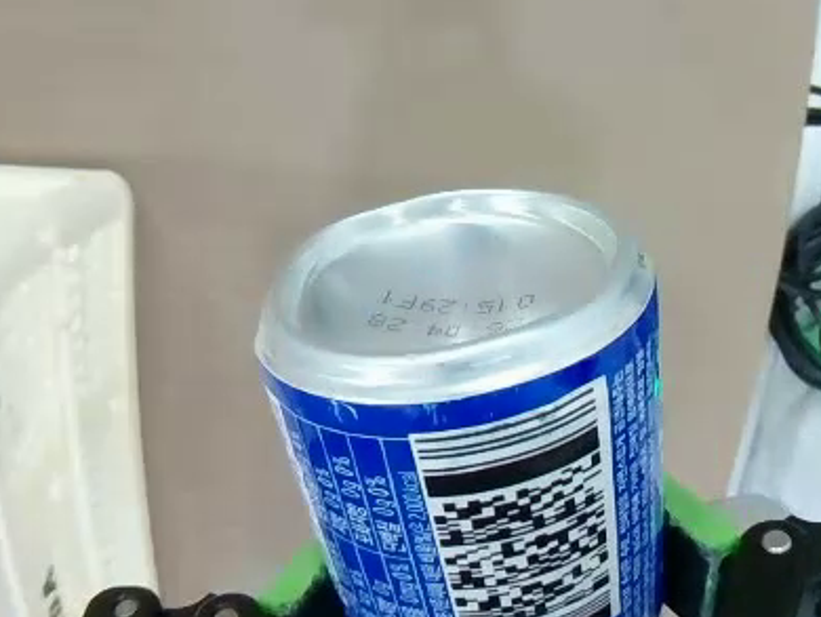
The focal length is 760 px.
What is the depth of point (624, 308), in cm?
9.0
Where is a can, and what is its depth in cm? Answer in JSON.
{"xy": [459, 342], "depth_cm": 8.8}
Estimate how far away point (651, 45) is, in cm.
35.5
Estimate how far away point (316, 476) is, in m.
0.094
